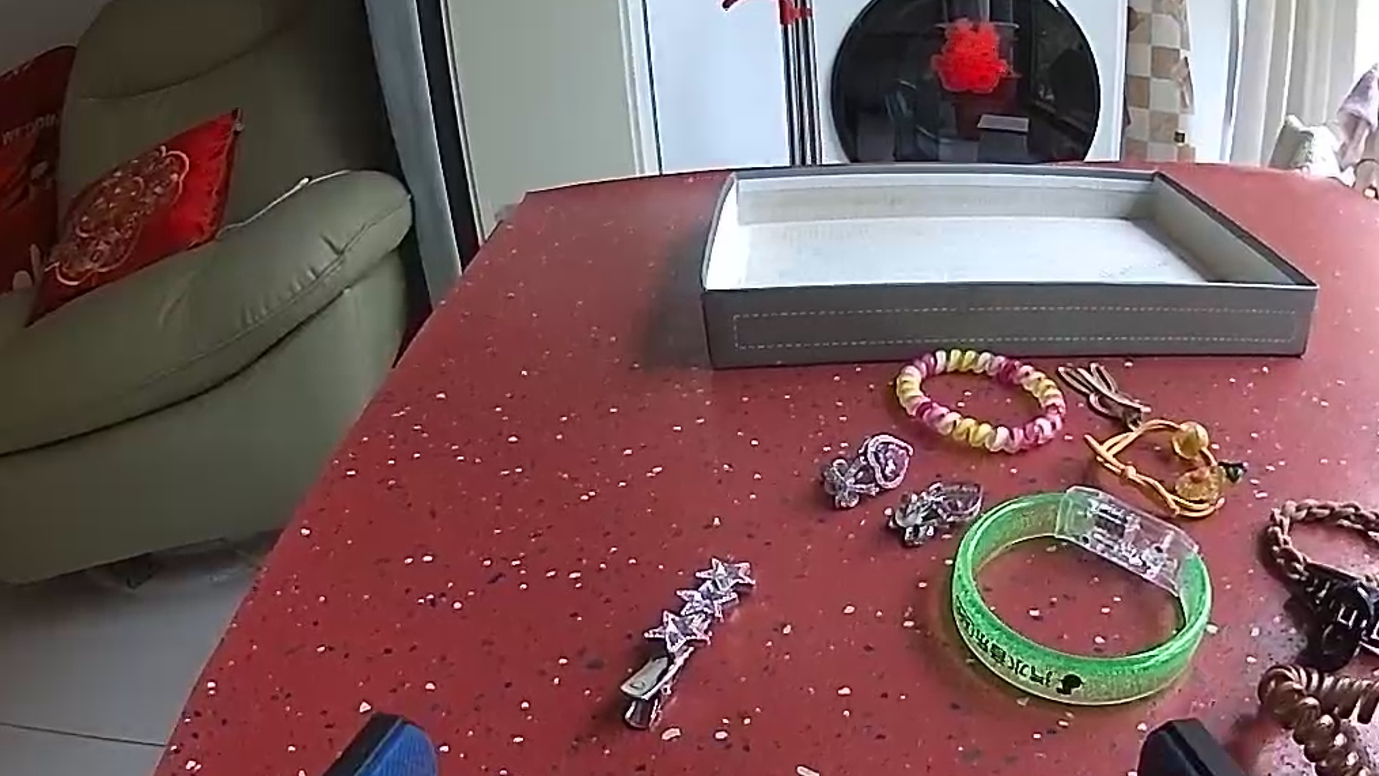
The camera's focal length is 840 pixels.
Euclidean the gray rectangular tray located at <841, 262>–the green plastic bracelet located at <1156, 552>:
27.9 cm
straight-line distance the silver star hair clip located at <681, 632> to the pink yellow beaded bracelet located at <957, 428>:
13.2 cm
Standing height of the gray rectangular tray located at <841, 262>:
3.7 cm
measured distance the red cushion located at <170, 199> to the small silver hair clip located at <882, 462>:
135.3 cm
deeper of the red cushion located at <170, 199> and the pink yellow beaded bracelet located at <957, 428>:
the red cushion
